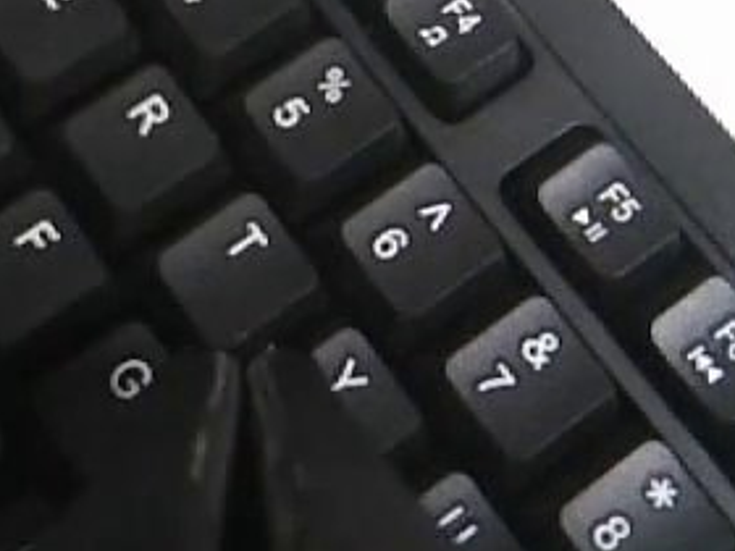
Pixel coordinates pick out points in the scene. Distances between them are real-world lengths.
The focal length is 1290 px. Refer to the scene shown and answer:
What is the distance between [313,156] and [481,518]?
43 mm

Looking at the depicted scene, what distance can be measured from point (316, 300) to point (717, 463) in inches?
1.82

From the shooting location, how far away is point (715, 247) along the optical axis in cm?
15.3

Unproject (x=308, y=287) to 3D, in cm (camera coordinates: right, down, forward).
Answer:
(-0.7, 0.1, 14.4)

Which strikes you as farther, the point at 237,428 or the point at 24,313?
the point at 24,313

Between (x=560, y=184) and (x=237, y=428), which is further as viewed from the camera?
(x=560, y=184)

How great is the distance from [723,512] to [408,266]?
41 millimetres

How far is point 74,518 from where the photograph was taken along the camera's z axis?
0.280 feet

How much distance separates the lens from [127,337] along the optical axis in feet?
0.46

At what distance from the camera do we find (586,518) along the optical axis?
142mm

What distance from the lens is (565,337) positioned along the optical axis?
0.479 feet

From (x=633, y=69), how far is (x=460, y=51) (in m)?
0.02

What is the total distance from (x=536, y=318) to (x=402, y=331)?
0.01m

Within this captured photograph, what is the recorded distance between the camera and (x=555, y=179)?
0.15 m

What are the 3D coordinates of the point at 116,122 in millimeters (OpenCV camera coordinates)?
(-29, -17, 145)

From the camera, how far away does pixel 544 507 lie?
0.14 meters

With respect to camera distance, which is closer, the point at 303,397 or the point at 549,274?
the point at 303,397

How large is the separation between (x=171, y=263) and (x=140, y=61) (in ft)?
0.08

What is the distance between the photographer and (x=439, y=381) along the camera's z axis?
14.4 cm

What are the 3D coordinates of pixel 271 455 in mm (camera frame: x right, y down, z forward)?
(-7, 13, 96)

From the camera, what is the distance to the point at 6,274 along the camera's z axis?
141mm
